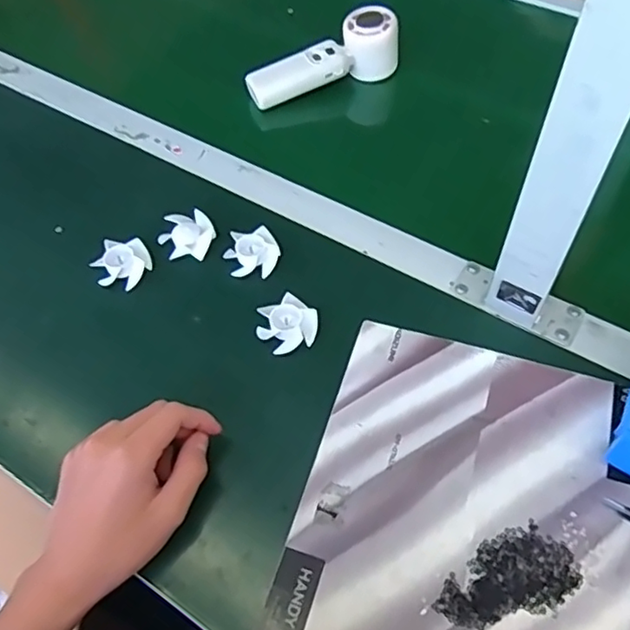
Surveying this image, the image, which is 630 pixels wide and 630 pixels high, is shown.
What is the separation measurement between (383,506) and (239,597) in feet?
0.350

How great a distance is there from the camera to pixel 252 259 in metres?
0.514

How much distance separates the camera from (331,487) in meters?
0.411

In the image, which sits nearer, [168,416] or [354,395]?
[168,416]

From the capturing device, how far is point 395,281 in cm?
50.5

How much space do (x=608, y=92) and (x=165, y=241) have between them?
1.169 feet

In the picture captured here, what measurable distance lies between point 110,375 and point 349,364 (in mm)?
187

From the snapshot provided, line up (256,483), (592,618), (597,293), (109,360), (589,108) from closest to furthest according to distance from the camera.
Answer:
(589,108) → (592,618) → (256,483) → (109,360) → (597,293)

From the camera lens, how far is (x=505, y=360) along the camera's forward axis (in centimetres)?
45.9

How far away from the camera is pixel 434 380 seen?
452 millimetres

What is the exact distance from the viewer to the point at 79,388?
1.560 ft

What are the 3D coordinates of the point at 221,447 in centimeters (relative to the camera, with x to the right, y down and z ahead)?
(-6.6, 9.4, 43.6)

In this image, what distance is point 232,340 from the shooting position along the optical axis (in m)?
0.482

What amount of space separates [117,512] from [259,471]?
100mm

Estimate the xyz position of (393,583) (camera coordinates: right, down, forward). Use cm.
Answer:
(4.8, 16.5, 37.6)

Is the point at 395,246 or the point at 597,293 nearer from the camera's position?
the point at 395,246

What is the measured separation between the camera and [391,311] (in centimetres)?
49.4

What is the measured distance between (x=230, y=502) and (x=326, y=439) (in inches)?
3.07

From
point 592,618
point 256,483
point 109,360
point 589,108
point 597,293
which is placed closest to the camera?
point 589,108

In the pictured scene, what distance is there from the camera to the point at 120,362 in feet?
1.589

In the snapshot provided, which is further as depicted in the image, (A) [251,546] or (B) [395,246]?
(B) [395,246]

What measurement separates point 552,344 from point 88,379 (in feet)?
1.182

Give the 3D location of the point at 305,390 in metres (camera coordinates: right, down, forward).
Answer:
(-0.007, 0.056, 0.454)
